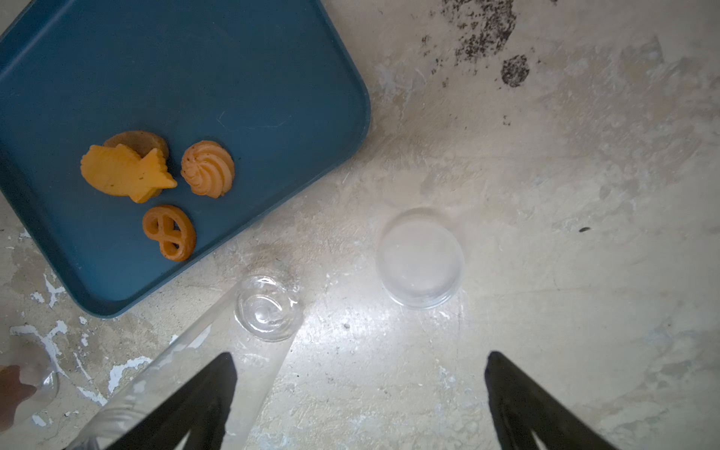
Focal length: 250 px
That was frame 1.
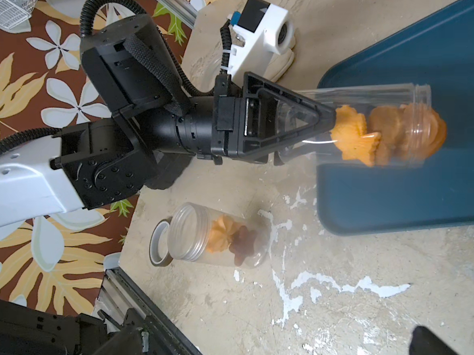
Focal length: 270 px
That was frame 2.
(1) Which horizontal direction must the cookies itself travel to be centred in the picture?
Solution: left
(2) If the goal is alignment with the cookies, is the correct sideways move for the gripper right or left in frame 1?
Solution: left
